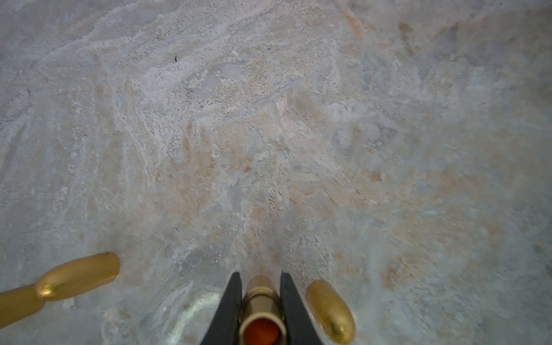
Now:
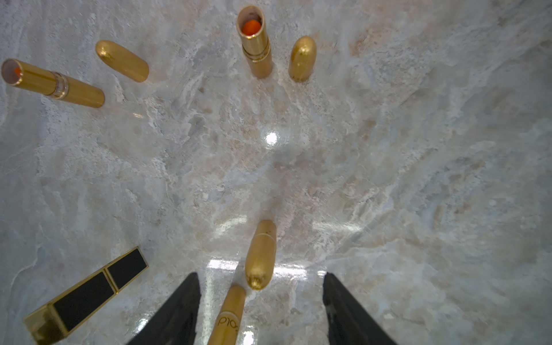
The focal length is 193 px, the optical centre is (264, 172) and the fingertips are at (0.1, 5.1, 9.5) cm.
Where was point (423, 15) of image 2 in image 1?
[462, 251]
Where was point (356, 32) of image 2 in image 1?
[388, 259]
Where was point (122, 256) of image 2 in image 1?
out of view
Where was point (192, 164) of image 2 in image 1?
out of view
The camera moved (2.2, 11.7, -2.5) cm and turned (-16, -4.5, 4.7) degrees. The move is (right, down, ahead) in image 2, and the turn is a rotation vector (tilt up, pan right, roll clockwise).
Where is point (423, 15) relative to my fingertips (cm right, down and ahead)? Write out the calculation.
Same point in image 1: (462, 251)
Lens distortion: small, but non-square pixels can throw off triangulation
Depth ≈ 15.2 cm
Right of the camera ≈ 12.6 cm
Down from the camera ≈ -11.5 cm
Offset = (right, down, depth) − fingertips = (12.6, -11.5, 15.2) − (0.1, 5.1, 9.5) = (12.5, -16.6, 5.7) cm
Between the fingers? no
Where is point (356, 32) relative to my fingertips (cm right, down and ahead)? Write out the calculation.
Same point in image 1: (388, 259)
Lens distortion: small, but non-square pixels can throw off triangulation
Depth ≈ 15.8 cm
Right of the camera ≈ 7.6 cm
Down from the camera ≈ -10.7 cm
Offset = (right, down, depth) − fingertips = (7.6, -10.7, 15.8) − (0.1, 5.1, 9.5) = (7.5, -15.8, 6.3) cm
Between the fingers? no
